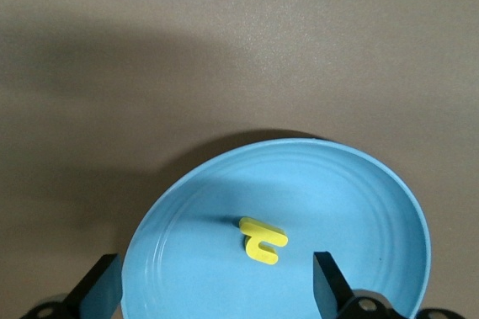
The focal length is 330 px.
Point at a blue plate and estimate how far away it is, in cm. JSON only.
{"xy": [193, 284], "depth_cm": 21.4}
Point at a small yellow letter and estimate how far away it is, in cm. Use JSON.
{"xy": [258, 233], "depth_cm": 20.3}
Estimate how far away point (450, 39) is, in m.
0.197
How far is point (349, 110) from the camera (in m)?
0.201
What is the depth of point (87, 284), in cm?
12.1
